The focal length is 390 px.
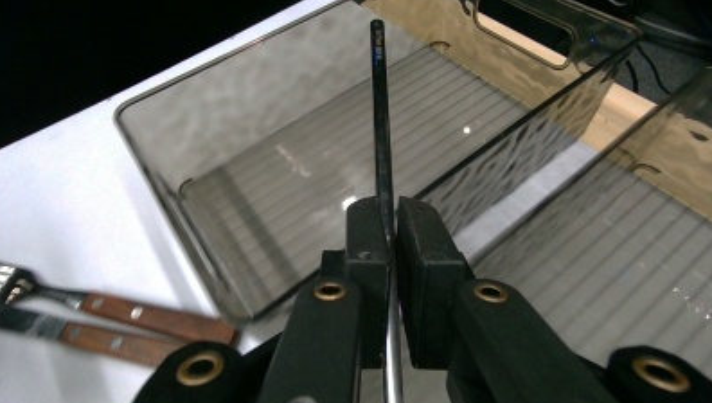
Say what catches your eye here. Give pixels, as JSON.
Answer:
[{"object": "rod", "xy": [380, 119]}]

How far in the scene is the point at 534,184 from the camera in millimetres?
257

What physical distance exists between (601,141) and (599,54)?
0.197ft

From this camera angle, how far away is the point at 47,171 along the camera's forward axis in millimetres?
296

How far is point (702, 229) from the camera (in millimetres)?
231

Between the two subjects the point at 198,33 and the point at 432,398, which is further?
the point at 198,33

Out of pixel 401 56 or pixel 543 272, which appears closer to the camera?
pixel 543 272

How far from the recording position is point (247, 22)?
42.0 centimetres

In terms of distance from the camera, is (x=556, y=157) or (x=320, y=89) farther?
(x=320, y=89)

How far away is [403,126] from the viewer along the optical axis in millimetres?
292

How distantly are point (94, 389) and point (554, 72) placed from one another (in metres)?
0.35

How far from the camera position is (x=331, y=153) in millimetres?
284

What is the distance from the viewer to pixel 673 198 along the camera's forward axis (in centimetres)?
24.3

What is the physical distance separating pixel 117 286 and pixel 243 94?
14.6 centimetres

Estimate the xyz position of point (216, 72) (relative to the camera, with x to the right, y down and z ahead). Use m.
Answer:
(-0.086, -0.079, 0.238)

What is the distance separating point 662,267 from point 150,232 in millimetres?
312

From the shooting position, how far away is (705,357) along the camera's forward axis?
19.4 centimetres

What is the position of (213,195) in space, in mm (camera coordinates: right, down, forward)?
(-100, -4, 271)
